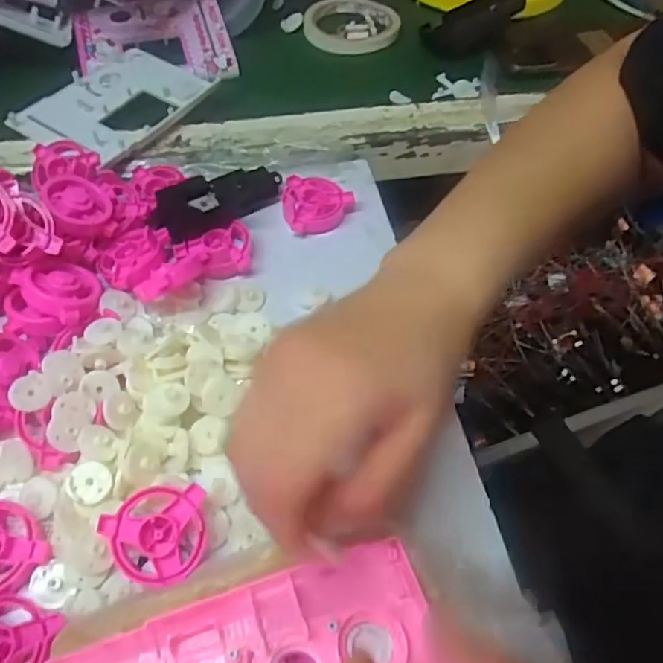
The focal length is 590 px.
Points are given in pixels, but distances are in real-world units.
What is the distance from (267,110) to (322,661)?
18.21 inches

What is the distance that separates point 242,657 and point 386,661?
0.063 m

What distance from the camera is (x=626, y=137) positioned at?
0.341 meters

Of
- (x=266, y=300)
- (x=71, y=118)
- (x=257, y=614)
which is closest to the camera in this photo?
(x=257, y=614)

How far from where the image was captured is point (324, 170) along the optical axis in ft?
1.612

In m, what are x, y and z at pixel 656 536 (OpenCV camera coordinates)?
(0.190, 0.121, 0.357)

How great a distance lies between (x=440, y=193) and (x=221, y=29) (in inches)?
10.81

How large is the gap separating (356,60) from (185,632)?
0.551 meters

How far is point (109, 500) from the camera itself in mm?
310

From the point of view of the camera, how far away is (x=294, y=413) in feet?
0.684

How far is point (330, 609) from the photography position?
0.266 m

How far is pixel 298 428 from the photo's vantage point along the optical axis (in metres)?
0.206

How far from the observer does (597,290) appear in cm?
69.4

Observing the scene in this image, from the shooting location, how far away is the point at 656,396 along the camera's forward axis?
673 mm

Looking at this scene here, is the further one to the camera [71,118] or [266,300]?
[71,118]

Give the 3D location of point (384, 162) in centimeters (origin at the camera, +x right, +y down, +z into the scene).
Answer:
(4.5, -14.8, 51.9)

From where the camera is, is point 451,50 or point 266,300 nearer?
point 266,300

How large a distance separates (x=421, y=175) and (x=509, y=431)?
302 mm

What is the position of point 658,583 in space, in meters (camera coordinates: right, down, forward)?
(0.186, 0.144, 0.348)

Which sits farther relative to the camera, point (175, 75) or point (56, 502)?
point (175, 75)

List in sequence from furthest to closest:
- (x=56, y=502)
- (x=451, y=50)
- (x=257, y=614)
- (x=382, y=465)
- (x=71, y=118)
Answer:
1. (x=451, y=50)
2. (x=71, y=118)
3. (x=56, y=502)
4. (x=257, y=614)
5. (x=382, y=465)

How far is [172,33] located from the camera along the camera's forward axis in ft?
1.866

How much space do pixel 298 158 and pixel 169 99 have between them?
0.128m
